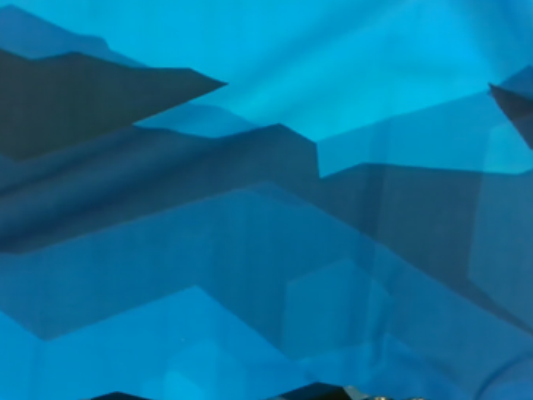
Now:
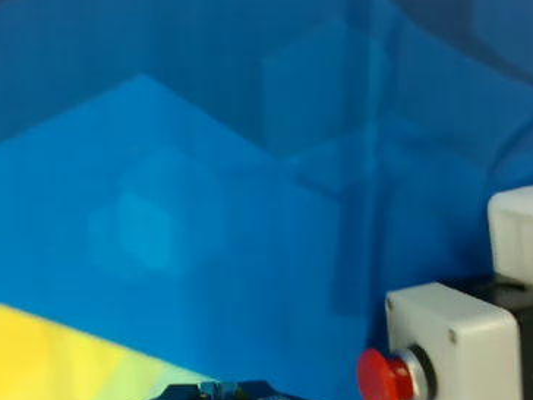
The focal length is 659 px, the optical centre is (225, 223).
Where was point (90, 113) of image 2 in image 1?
[152, 310]
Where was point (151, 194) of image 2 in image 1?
[188, 373]
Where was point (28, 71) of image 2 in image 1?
[115, 276]
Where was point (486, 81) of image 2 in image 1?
[476, 319]
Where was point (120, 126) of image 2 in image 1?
[173, 321]
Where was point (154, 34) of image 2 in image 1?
[206, 258]
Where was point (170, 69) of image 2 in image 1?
[215, 284]
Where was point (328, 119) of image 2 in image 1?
[334, 334]
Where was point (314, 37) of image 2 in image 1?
[328, 271]
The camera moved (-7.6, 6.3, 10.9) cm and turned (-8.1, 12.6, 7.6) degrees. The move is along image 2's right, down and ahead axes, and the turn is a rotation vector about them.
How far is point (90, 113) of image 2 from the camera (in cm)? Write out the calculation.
Match in image 1: (152, 310)
Lens distortion: small
With the camera's turn undone = (152, 310) rotated by (8.1, -12.6, -7.6) degrees = (7, 237)
Parallax in y = 237 − 113 = 124 px
Pixels from centre = 237 − 223 = 14 px
Depth = (focal length × move down − pixels from centre × move ahead) ÷ parallax = (659 × 6.3 − 14 × 10.9) ÷ 124 = (4151.7 − 152.6) ÷ 124 = 3999.1 ÷ 124 = 32.3 cm
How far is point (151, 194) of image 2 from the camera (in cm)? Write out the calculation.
Match in image 1: (188, 373)
Lens distortion: small
With the camera's turn undone = (188, 373) rotated by (8.1, -12.6, -7.6) degrees = (56, 294)
Parallax in y = 294 − 194 = 100 px
Pixels from centre = 294 − 223 = 71 px
Depth = (focal length × move down − pixels from centre × move ahead) ÷ parallax = (659 × 6.3 − 71 × 10.9) ÷ 100 = (4151.7 − 773.9) ÷ 100 = 3377.8 ÷ 100 = 33.8 cm
